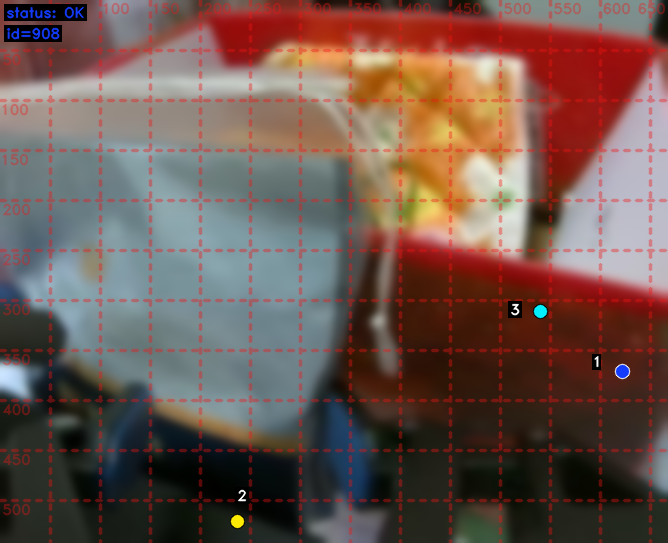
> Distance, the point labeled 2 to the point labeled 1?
110 mm
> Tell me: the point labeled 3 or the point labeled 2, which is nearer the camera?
the point labeled 3
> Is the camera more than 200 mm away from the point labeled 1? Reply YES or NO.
NO
